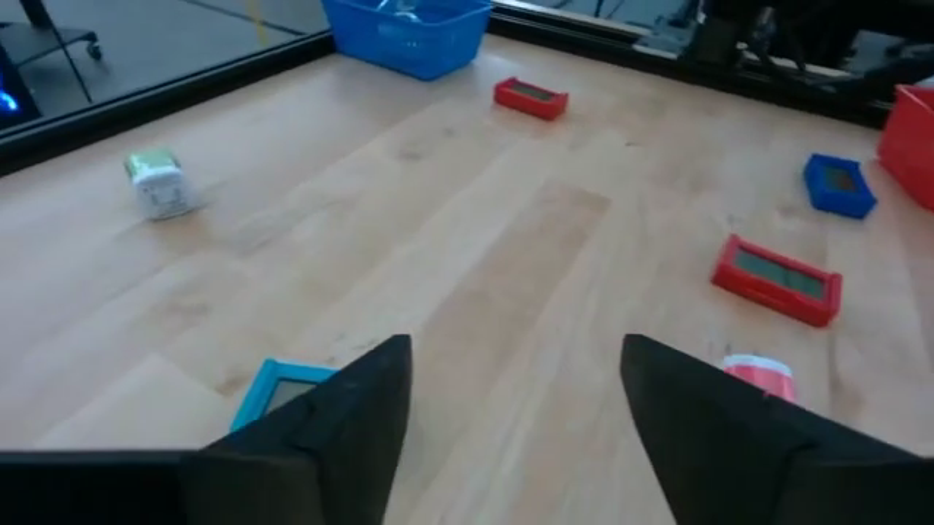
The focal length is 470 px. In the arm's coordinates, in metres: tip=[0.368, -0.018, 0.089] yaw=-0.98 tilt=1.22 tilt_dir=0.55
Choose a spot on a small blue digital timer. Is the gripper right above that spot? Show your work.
Small blue digital timer: at (841, 196)
Going straight down, the gripper lands at: (467, 521)
Gap right in the image: about 0.264 m
Gap up in the image: about 0.220 m
Image right, in the arm's axes = (cos(yaw), sin(yaw)) = (cos(-0.98), sin(-0.98)) = (0.557, -0.830)
Image up, in the arm's axes = (-sin(yaw), cos(yaw)) = (0.830, 0.557)
Move = gap right * image right + gap up * image up = 0.264 * (0.557, -0.830) + 0.220 * (0.830, 0.557) = (0.330, -0.097) m
Goal = tip + move = (0.368, -0.018) + (0.330, -0.097) = (0.698, -0.115) m
Distance to move = sqrt(0.330^2 + (-0.097)^2) = 0.344 m
Lined up (within 0.02 m)? 0.344 >= 0.02, so no
